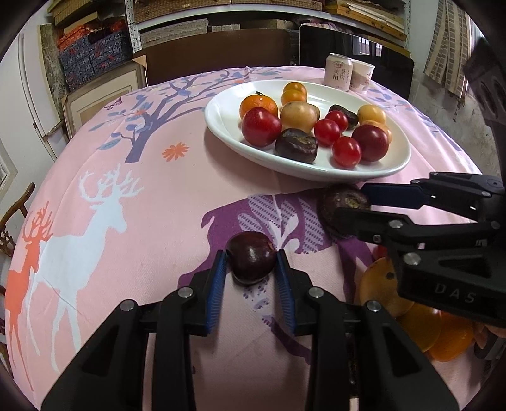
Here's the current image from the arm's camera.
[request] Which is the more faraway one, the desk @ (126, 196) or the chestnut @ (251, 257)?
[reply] The desk.
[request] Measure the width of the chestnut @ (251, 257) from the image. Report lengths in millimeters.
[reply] Roughly 29 mm.
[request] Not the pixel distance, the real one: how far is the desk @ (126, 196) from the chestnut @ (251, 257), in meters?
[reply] Roughly 0.144 m.
